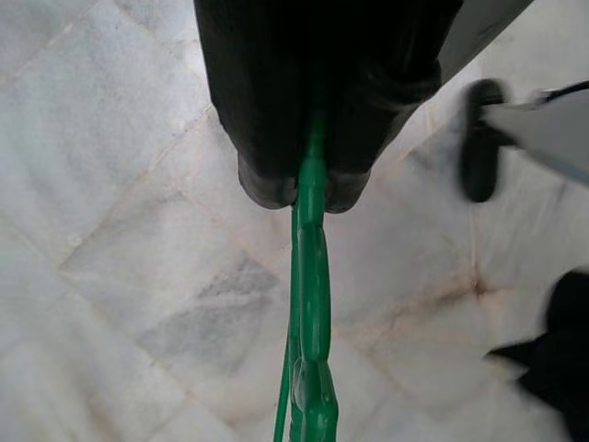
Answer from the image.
1. how far is the spot at pixel (14, 292) from the marble floor seen at (119, 250) in real life
Reply in plain English.
The real-world distance between the marble floor seen at (119, 250) and the spot at pixel (14, 292) is approximately 20.0 cm.
2. What depth does the camera see the spot at pixel (59, 177) at? Reply in plain English.
The distance from the camera to the spot at pixel (59, 177) is 61.9 cm.
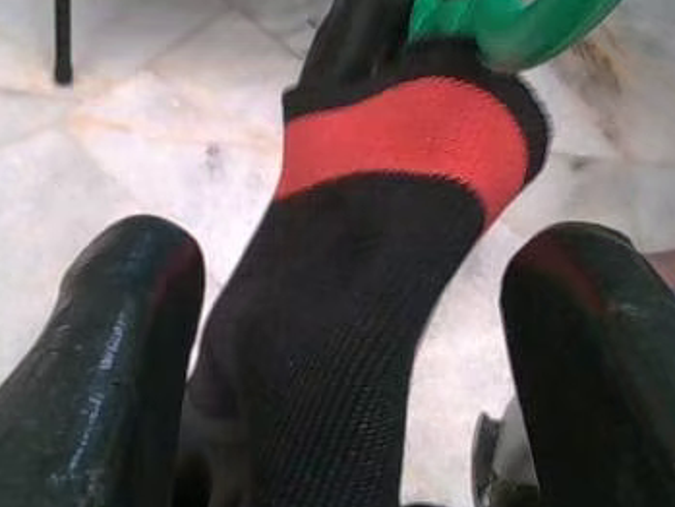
3. how far is the spot at pixel (654, 469) from the spot at pixel (635, 182) in real life
Reply in plain English.
The real-world distance between the spot at pixel (635, 182) and the spot at pixel (654, 469) is approximately 103.8 cm.
4. What depth does the camera see the spot at pixel (171, 12) at? Reply in plain English.
The distance from the camera to the spot at pixel (171, 12) is 107.2 cm.
